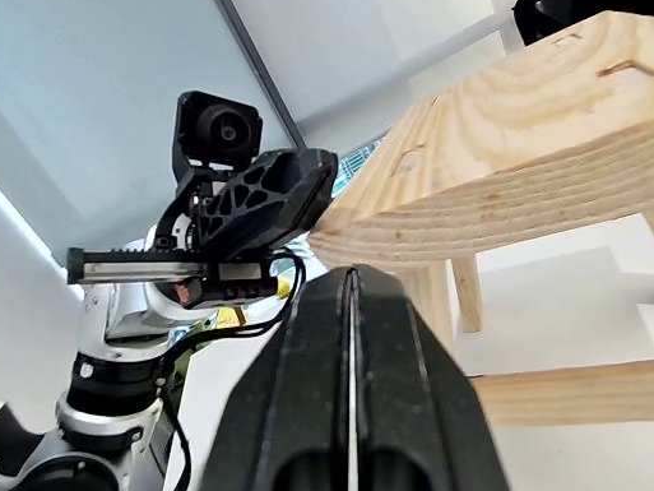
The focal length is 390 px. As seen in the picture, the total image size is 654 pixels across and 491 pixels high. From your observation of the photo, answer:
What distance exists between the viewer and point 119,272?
0.562 feet

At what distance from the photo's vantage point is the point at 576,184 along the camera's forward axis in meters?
0.12

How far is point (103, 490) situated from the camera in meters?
0.29

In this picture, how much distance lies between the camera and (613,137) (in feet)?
0.38

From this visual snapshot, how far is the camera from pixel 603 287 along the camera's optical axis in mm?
363

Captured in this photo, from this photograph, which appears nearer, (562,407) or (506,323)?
(562,407)

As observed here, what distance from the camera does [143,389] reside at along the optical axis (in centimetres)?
30.5

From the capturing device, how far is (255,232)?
6.37 inches

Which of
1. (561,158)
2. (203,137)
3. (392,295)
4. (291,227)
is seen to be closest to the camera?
(392,295)

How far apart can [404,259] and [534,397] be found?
0.392ft

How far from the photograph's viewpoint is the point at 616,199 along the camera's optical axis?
0.12 meters

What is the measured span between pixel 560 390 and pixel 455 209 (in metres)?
0.13

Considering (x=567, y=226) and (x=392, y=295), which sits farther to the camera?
(x=567, y=226)

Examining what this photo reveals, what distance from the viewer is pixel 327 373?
0.06 metres

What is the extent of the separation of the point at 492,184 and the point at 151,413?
312 millimetres

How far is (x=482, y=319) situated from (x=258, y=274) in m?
0.29

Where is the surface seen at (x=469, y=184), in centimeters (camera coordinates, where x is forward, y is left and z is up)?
(13.5, -5.1, 2.2)

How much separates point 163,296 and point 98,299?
75mm

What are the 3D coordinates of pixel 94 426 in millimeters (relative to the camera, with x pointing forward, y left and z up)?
(297, 172, -135)

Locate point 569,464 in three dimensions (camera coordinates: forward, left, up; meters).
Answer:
(0.250, -0.163, -0.148)

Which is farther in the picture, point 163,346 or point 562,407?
point 163,346

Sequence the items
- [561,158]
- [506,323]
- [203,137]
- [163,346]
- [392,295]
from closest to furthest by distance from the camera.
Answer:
[392,295], [561,158], [203,137], [163,346], [506,323]

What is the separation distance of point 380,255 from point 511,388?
0.401ft
